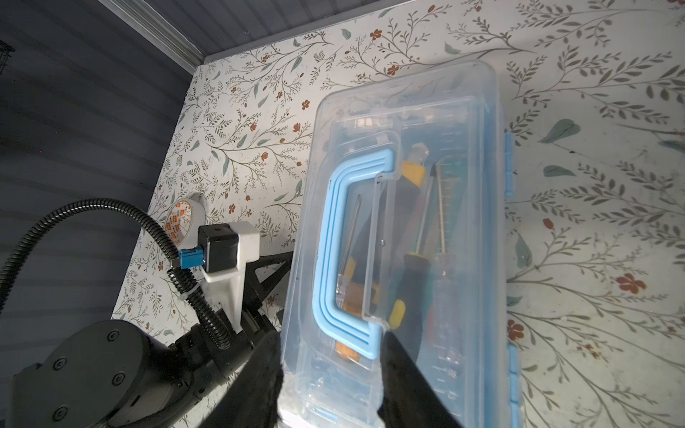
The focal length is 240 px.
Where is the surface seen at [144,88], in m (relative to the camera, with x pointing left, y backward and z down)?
(0.449, -0.579, -0.272)

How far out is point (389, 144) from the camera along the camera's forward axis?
7.12 inches

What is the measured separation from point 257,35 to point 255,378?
652mm

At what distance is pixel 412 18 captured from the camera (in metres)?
0.346

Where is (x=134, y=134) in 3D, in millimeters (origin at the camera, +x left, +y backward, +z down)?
(466, -571, -167)

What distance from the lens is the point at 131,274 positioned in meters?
0.531

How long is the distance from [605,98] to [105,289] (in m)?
0.880

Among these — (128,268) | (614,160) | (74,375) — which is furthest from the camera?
(128,268)

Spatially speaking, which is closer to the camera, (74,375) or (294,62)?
(74,375)

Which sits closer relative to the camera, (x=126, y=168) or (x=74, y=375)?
(x=74, y=375)

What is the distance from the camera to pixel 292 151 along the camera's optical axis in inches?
15.52

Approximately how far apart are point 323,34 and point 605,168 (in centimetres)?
42.1

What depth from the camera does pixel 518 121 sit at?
252 millimetres

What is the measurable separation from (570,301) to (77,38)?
85.4cm

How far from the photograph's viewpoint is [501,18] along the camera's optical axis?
28.6 centimetres

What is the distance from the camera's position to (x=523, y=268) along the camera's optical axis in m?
0.221

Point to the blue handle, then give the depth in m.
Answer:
(325, 259), 0.180 m

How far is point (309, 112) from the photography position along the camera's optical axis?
398 mm
